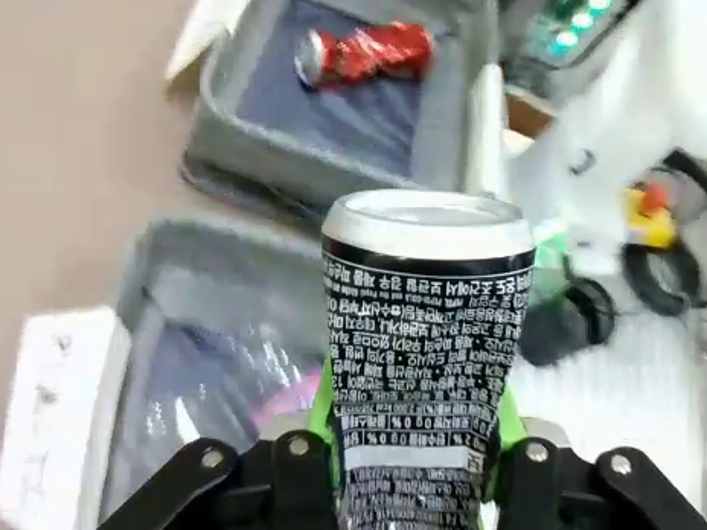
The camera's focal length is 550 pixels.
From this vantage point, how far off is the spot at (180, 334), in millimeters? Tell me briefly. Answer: The distance between the lens and the spot at (180, 334) is 369 millimeters.
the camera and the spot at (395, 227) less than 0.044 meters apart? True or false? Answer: False.
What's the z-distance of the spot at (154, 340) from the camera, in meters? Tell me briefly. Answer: The z-distance from the camera to the spot at (154, 340) is 0.359 meters.
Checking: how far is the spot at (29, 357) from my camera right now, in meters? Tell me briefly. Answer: Seen from the camera, the spot at (29, 357) lies at a depth of 0.332 meters.
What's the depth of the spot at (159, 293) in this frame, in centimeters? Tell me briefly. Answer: In camera coordinates, the spot at (159, 293) has a depth of 37.7 centimeters.
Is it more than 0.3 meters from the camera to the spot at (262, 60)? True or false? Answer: True.
